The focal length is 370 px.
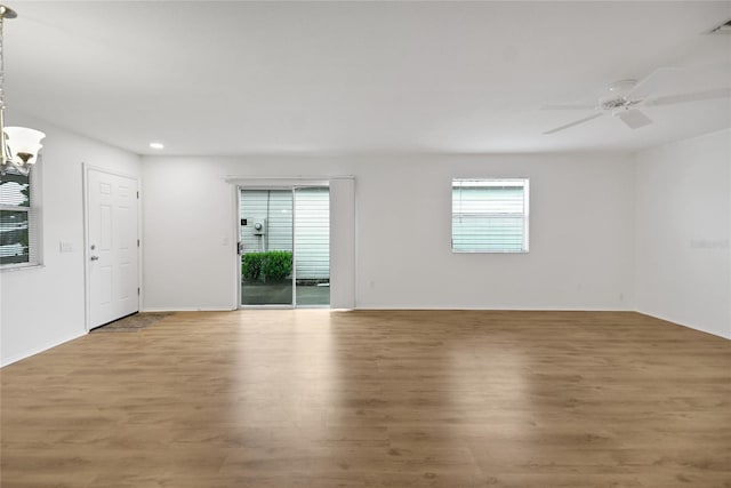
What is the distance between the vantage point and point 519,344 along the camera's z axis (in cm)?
416

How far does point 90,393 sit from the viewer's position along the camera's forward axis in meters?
2.93

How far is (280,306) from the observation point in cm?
611

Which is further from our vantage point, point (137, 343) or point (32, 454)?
point (137, 343)

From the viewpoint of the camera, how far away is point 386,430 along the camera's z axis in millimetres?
2361

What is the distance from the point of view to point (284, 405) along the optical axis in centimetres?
271

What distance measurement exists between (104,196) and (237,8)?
4238mm

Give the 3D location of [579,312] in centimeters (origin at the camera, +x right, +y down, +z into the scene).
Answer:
(336, 108, 582)

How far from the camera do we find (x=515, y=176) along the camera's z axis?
6.00m

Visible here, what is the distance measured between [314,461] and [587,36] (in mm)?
2988

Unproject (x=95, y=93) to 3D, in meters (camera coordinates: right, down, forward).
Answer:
(-2.36, -1.31, 3.23)

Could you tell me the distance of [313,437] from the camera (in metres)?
2.29

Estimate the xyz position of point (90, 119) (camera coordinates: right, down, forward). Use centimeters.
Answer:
(-297, -135, 400)

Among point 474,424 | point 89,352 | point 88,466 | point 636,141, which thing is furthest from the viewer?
point 636,141

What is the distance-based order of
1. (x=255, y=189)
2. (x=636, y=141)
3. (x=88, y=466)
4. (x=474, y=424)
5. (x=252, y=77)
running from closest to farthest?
1. (x=88, y=466)
2. (x=474, y=424)
3. (x=252, y=77)
4. (x=636, y=141)
5. (x=255, y=189)

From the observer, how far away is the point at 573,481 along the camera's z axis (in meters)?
1.88

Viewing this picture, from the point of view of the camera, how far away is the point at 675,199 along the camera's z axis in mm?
5211

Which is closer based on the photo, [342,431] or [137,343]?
[342,431]

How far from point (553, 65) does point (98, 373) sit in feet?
15.0

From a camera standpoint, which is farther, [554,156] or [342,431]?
[554,156]

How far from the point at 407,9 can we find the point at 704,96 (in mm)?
2393

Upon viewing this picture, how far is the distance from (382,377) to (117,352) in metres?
2.88

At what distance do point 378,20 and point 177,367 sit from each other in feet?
11.0
